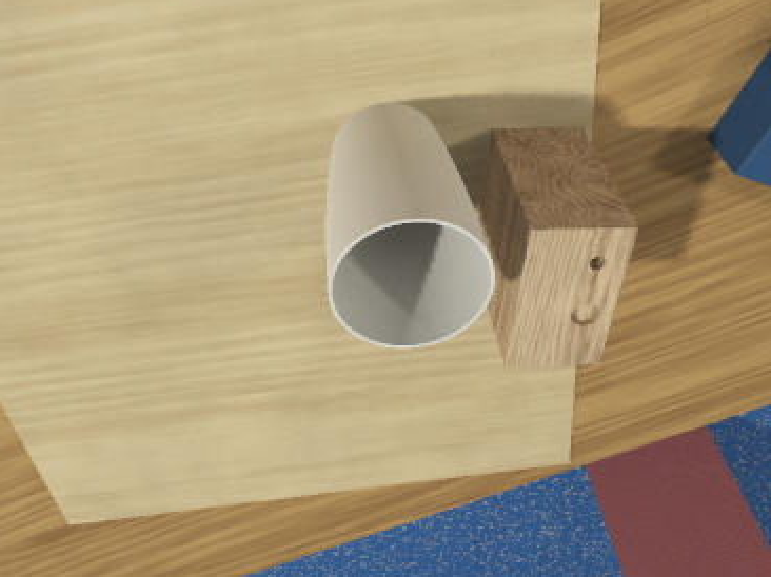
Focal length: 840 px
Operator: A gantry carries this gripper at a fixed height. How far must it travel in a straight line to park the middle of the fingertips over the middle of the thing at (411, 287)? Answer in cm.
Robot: 5.4
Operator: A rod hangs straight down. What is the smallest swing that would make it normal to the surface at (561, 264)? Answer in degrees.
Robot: 0
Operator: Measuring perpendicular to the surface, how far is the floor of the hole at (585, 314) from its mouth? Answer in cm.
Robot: 0.3
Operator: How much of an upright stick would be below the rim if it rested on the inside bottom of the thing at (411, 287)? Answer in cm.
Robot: 8.3
